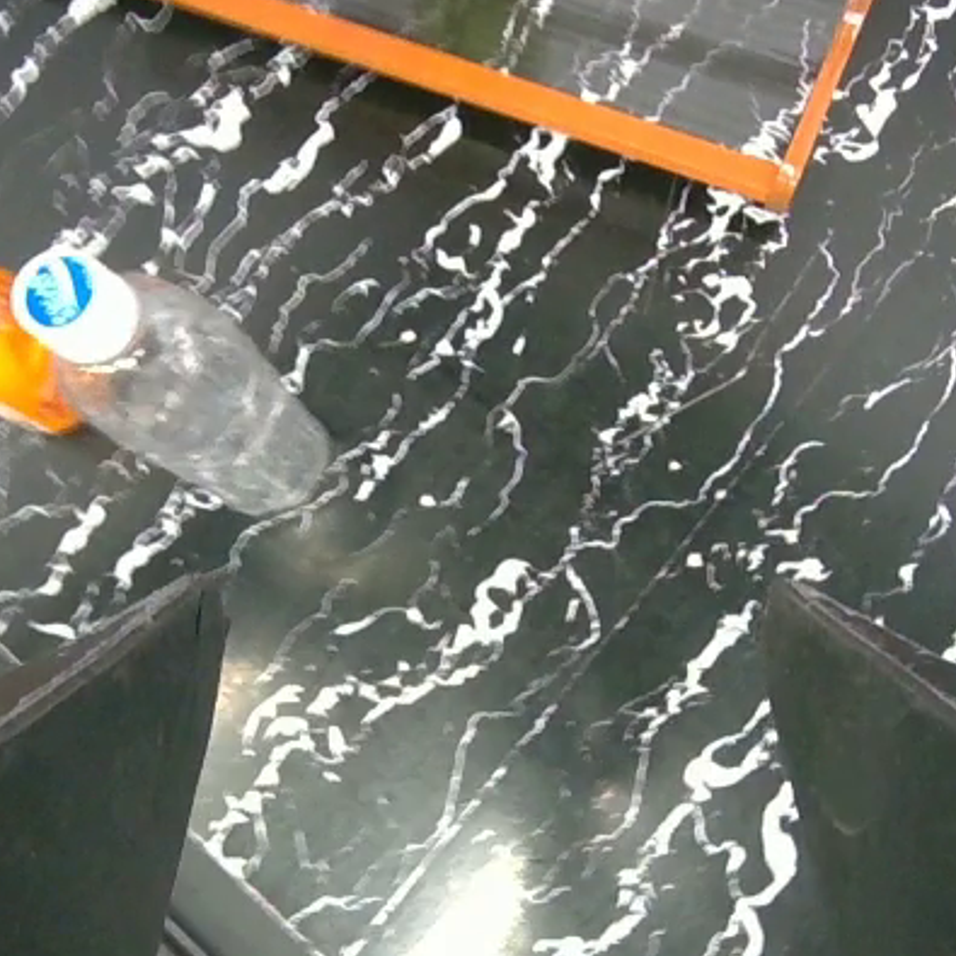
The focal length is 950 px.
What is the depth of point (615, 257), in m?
0.510
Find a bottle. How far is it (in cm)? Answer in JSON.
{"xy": [163, 373], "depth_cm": 33.3}
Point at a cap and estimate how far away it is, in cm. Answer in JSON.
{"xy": [73, 301], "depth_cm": 29.0}
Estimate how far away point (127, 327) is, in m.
0.308
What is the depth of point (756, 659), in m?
0.456
